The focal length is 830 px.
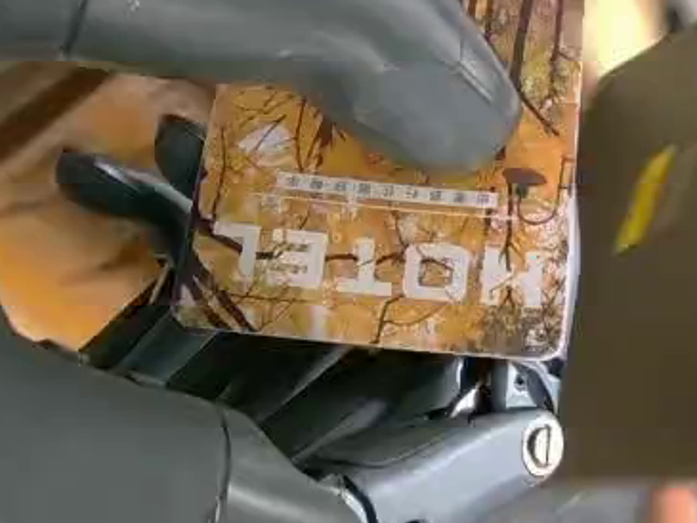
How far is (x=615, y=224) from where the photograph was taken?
0.46 meters

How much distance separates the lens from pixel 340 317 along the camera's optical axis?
12.0cm

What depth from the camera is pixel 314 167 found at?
0.403 ft

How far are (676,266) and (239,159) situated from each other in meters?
0.32

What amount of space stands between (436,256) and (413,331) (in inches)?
0.44

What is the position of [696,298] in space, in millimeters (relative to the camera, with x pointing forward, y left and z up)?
(360, -159, -17)

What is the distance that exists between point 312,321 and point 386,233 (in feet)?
0.05

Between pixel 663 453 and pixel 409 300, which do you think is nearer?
pixel 409 300

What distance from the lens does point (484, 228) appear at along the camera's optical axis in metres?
0.12

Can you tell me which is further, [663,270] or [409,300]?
[663,270]

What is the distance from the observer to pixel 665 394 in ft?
1.12

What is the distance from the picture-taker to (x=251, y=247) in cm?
12.3

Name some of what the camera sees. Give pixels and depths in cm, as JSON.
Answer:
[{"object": "card", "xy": [354, 239], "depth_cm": 12.1}]

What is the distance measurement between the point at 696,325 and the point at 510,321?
267mm

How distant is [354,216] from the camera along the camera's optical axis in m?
0.12

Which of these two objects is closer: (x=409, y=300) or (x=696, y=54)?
(x=409, y=300)

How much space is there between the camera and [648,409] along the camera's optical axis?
1.133 feet

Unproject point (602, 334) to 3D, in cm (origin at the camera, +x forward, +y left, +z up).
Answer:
(41.2, -13.1, -3.8)
